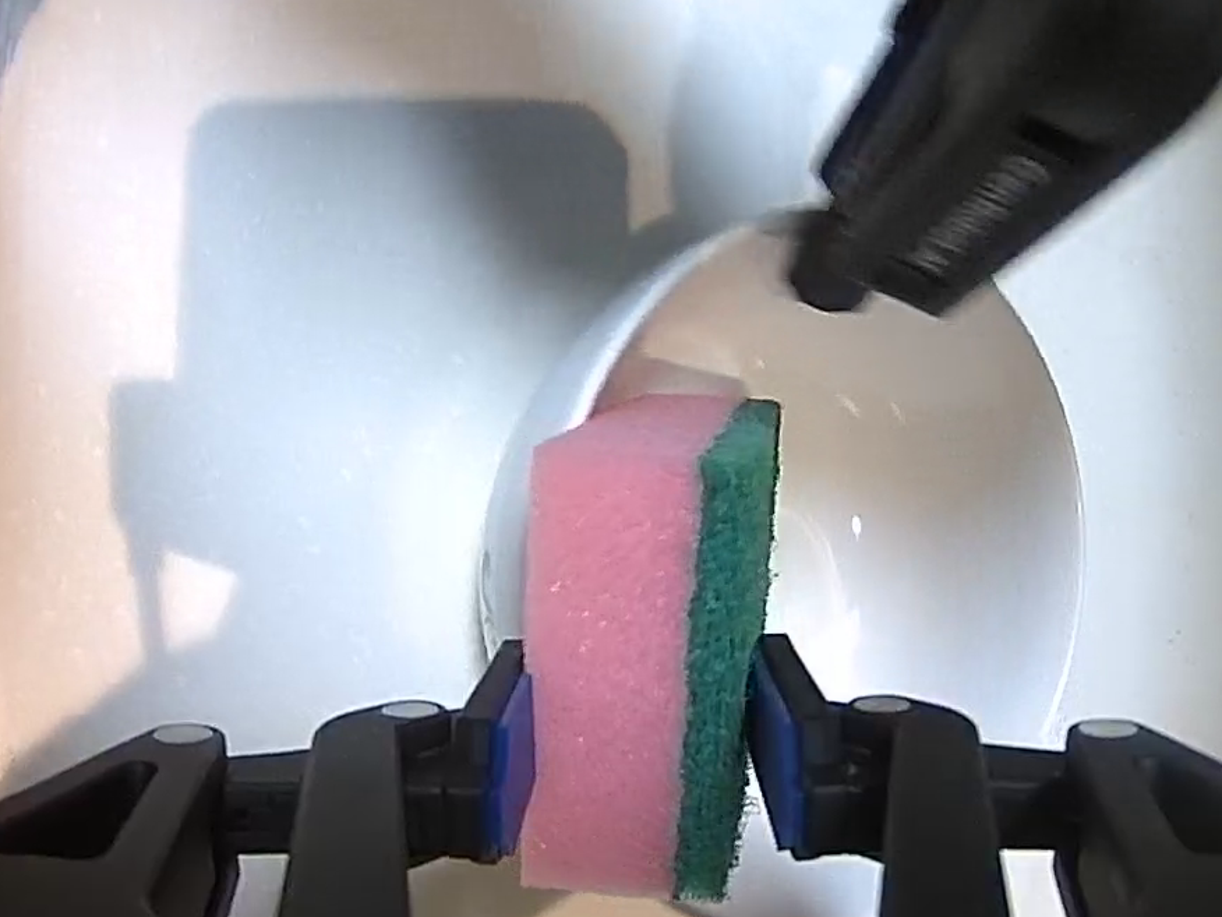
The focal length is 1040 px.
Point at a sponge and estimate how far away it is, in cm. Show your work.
Location: (653, 507)
Opposite edges: (525, 633), (752, 650)
Apparent span = √((752 - 525)² + (650 - 633)²) = 228 px
True span ≈ 2.8 cm
Depth = focal length × true span / apparent span = 1040 × 2.8 / 228 = 12.8 cm
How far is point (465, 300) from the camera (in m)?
0.25
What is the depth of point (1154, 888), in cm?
6.2
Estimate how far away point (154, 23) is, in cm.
21.0
